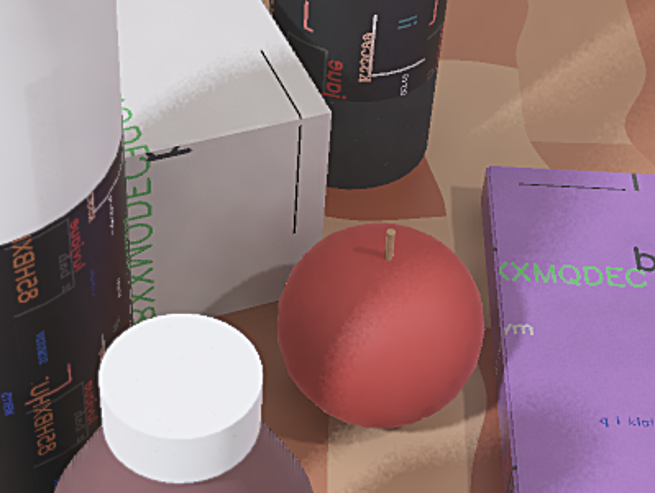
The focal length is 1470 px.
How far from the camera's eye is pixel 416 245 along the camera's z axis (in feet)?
1.390

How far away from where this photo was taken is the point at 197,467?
26.7 centimetres

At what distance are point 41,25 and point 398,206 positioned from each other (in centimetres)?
26.7

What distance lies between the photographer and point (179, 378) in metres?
0.270

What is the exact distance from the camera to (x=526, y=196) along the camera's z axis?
19.67 inches

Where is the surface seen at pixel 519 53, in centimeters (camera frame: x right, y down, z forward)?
(7.6, -7.6, 58.3)

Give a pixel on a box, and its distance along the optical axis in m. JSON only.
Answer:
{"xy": [207, 119], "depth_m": 0.424}

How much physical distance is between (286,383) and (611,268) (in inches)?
4.42

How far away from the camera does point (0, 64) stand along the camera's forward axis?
25.7cm

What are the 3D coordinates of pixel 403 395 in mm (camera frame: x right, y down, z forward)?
(21, 42, 414)

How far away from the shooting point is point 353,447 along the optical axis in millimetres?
440

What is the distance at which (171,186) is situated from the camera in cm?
42.6

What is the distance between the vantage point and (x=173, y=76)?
437 mm
